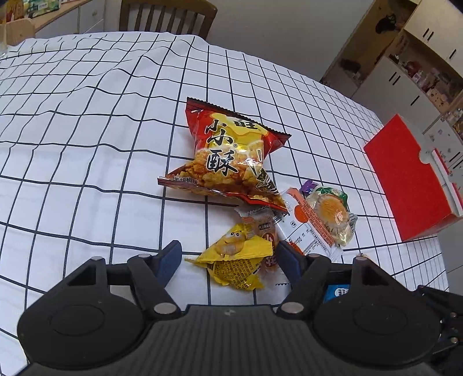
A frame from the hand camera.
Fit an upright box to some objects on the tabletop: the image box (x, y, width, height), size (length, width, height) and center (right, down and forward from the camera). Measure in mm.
- yellow candy wrapper: [185, 224, 88, 66], [57, 50, 40], [9, 53, 155] mm

